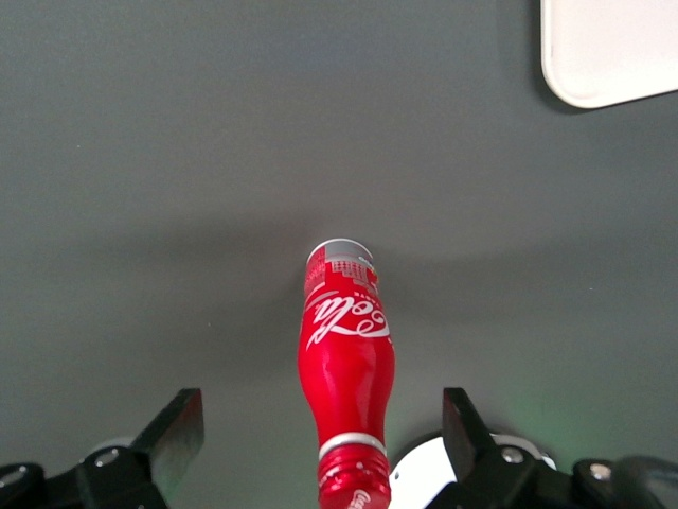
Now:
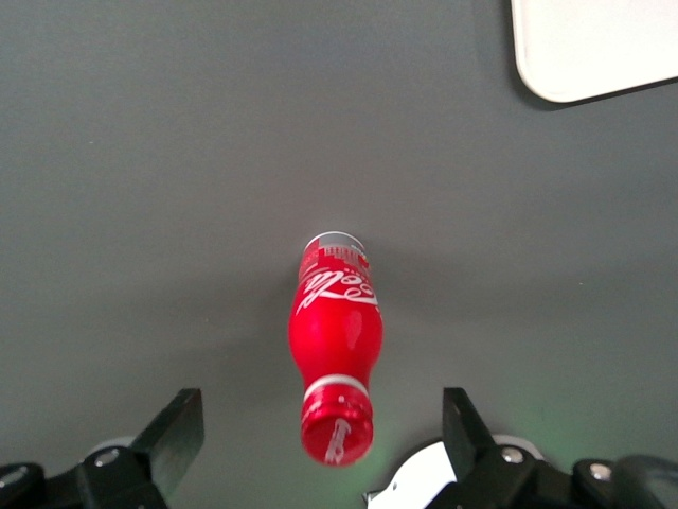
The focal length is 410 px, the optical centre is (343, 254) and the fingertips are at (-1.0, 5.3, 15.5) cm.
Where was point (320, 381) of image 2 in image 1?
[335, 440]
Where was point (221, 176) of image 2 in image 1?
[220, 182]
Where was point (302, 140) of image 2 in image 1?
[306, 144]
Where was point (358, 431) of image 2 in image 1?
[376, 496]
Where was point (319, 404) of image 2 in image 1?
[337, 470]
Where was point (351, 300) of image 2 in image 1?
[363, 336]
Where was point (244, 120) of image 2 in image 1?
[243, 123]
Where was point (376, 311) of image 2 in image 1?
[388, 342]
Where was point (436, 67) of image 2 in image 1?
[454, 66]
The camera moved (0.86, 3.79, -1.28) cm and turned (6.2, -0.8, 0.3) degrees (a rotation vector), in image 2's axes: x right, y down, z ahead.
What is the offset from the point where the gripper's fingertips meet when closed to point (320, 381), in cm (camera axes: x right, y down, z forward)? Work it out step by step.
Same point in image 1: (335, 440)
Lens distortion: small
With the camera's turn undone = (335, 440) rotated by (-6.2, 0.8, -0.3) degrees = (342, 496)
Parallax in y = 496 − 381 = 115 px
Pixels from centre = 496 − 254 = 242 px
Depth = (focal length × move down − pixels from centre × move ahead) ÷ parallax = (410 × 3.79 − 242 × (-1.28)) ÷ 115 = (1553.9 − (-309.76)) ÷ 115 = 1863.66 ÷ 115 = 16.2 cm
Right of the camera = (x − centre x) × depth ÷ focal length = (320 − 343) × 16.2 ÷ 410 = -0.9 cm
Down from the camera = (y − centre y) × depth ÷ focal length = (381 − 254) × 16.2 ÷ 410 = 5.0 cm
Offset = (right, down, depth) − fingertips = (-0.9, 5.0, 16.2) − (-1.0, 5.3, 15.5) = (0.1, -0.3, 0.7) cm
Would closing now pinch that exact spot? maybe
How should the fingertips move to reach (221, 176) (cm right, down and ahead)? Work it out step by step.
Same point in image 1: (220, 182)
Lens distortion: small
With the camera's turn undone = (220, 182) rotated by (-6.2, 0.8, -0.3) degrees = (227, 228)
Parallax in y = 228 − 176 = 52 px
Pixels from centre = 228 − 254 = -26 px
Depth = (focal length × move down − pixels from centre × move ahead) ÷ parallax = (410 × 3.79 − (-26) × (-1.28)) ÷ 52 = (1553.9 − 33.28) ÷ 52 = 1520.62 ÷ 52 = 29.2 cm
Right of the camera = (x − centre x) × depth ÷ focal length = (221 − 343) × 29.2 ÷ 410 = -8.7 cm
Down from the camera = (y − centre y) × depth ÷ focal length = (176 − 254) × 29.2 ÷ 410 = -5.6 cm
Offset = (right, down, depth) − fingertips = (-8.7, -5.6, 29.2) − (-1.0, 5.3, 15.5) = (-7.7, -10.9, 13.7) cm
Would closing now pinch that exact spot? no
